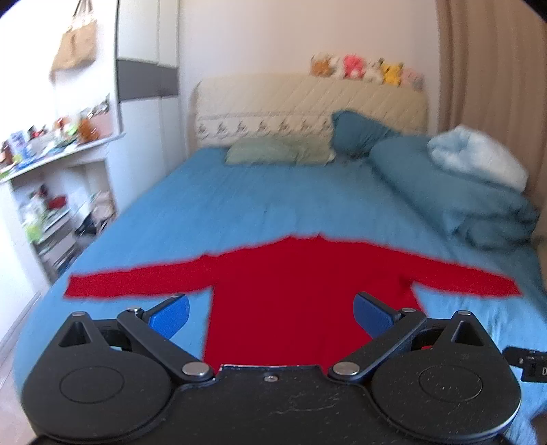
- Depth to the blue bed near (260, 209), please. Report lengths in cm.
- ~90.5 centimeters
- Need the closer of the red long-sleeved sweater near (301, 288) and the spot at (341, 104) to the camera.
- the red long-sleeved sweater near (301, 288)
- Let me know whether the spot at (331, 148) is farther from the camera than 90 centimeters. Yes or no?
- yes
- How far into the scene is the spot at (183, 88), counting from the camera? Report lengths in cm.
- ~165.8 centimeters
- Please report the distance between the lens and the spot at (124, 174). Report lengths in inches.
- ~43.4 inches
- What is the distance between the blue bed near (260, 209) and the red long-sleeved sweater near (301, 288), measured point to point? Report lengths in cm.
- ~43.1 centimeters
